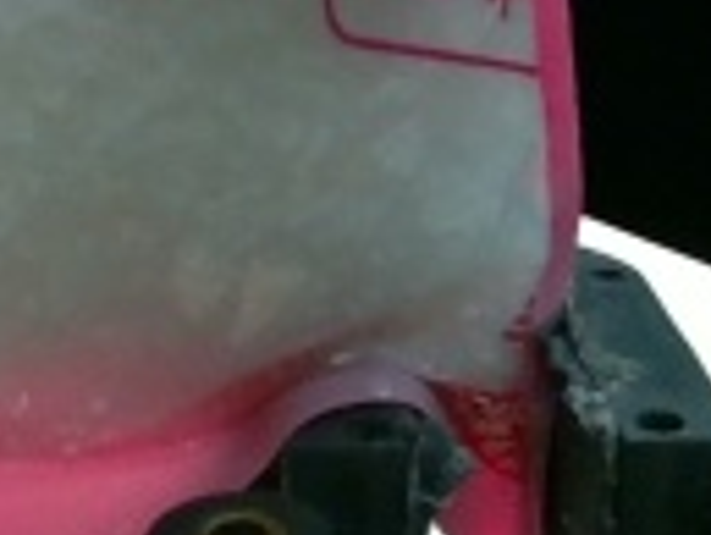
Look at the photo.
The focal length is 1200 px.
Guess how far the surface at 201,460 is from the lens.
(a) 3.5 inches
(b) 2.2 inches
a
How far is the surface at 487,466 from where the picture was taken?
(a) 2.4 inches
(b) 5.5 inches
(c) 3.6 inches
c
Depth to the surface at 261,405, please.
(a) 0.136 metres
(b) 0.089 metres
b
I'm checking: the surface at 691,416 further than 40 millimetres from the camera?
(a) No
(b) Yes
b
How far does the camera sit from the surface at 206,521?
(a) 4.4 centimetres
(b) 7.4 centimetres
b
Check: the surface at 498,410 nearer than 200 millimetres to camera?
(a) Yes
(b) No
a
